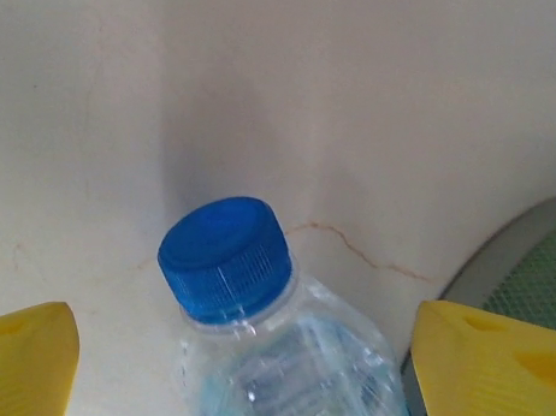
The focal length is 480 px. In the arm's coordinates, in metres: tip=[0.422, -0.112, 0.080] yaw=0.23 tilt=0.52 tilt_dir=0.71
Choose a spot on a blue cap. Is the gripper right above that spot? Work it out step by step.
Blue cap: at (224, 256)
Where the gripper would land: (211, 289)
Offset right in the image: about 0.005 m
Offset up in the image: about 0.006 m
Image right, in the arm's axes = (cos(yaw), sin(yaw)) = (cos(0.23), sin(0.23)) = (0.974, 0.228)
Image up, in the arm's axes = (-sin(yaw), cos(yaw)) = (-0.228, 0.974)
Move = offset right * image right + offset up * image up = 0.005 * (0.974, 0.228) + 0.006 * (-0.228, 0.974) = (0.004, 0.007) m
Target = tip + move = (0.422, -0.112) + (0.004, 0.007) = (0.426, -0.105) m
Distance to move = sqrt(0.004^2 + 0.007^2) = 0.008 m
Lined up (within 0.02 m)? 0.008 < 0.02, so yes
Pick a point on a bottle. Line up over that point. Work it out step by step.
Bottle: at (282, 362)
Where the gripper would land: (211, 289)
Offset right in the image: about 0.020 m
Offset up in the image: about -0.026 m
Image right, in the arm's axes = (cos(yaw), sin(yaw)) = (cos(0.23), sin(0.23)) = (0.974, 0.228)
Image up, in the arm's axes = (-sin(yaw), cos(yaw)) = (-0.228, 0.974)
Move = offset right * image right + offset up * image up = 0.020 * (0.974, 0.228) + (-0.026) * (-0.228, 0.974) = (0.025, -0.021) m
Target = tip + move = (0.422, -0.112) + (0.025, -0.021) = (0.447, -0.133) m
Distance to move = sqrt(0.025^2 + (-0.021)^2) = 0.033 m
Lined up before the move (within 0.02 m)? 0.033 >= 0.02, so no
